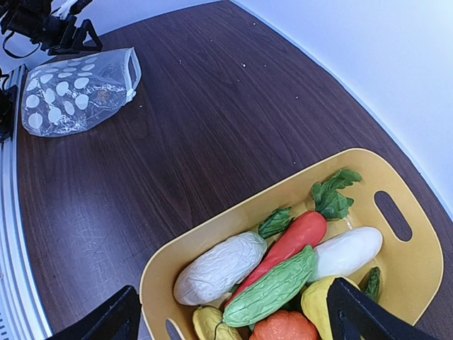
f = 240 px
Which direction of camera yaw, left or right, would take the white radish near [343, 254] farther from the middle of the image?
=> Left.
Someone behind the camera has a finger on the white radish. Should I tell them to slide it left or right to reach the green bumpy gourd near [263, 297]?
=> Left.
